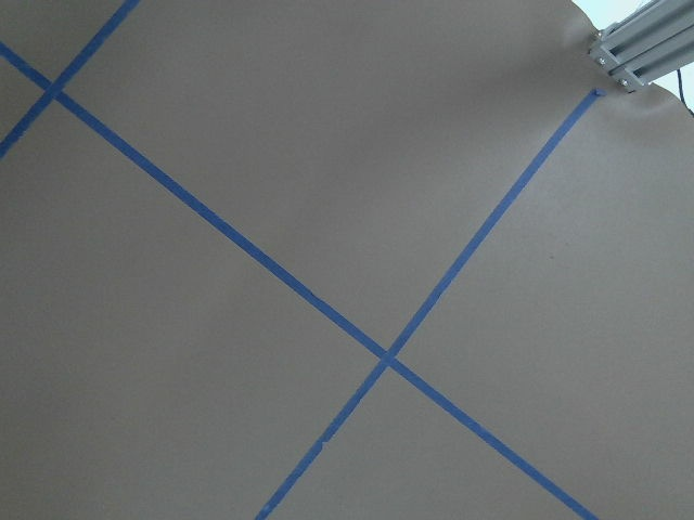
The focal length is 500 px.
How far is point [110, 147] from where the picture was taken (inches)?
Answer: approx. 18.3 in
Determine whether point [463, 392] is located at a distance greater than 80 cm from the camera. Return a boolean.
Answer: false
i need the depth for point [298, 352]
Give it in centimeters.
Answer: approx. 48.6 cm
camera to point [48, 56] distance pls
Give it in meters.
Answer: approx. 0.457 m
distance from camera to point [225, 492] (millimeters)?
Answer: approx. 478 mm
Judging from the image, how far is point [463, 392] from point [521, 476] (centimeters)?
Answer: approx. 10.7 cm
